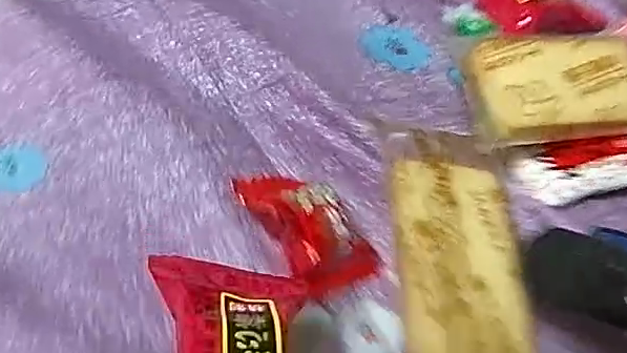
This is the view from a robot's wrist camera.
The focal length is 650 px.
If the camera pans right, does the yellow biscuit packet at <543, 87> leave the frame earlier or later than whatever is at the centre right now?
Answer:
later
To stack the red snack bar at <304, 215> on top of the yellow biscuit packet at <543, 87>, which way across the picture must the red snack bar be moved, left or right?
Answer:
right
